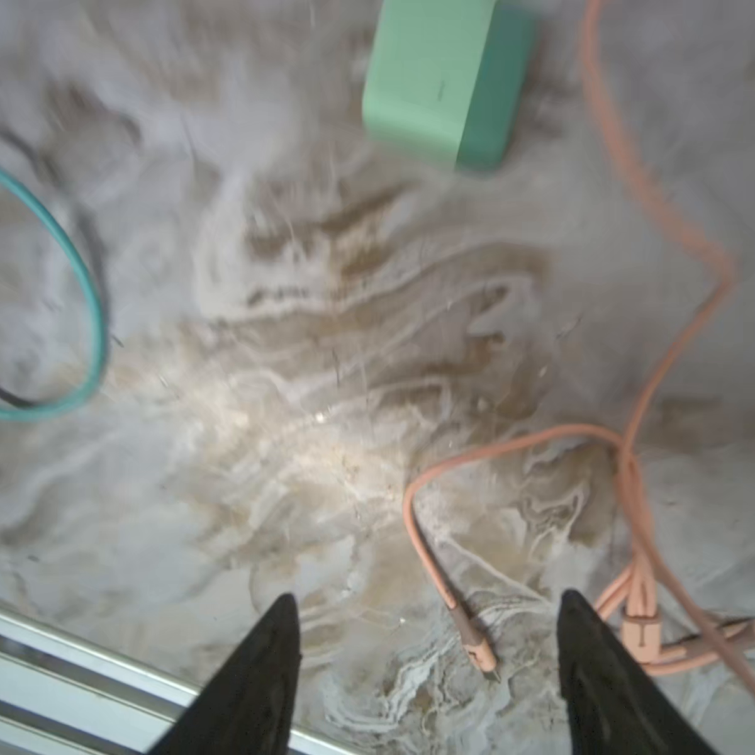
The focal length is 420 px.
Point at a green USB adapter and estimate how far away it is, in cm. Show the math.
Location: (439, 80)
Endpoints: (370, 57), (521, 93)
Apparent size = √((521 − 370)² + (93 − 57)²) = 155 px
Physical size ≈ 4.5 cm
Depth = focal length × physical size ÷ apparent size = 420 × 4.5 ÷ 155 = 12.2 cm
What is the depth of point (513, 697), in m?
0.192
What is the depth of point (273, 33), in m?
0.143
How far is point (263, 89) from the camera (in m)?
0.146
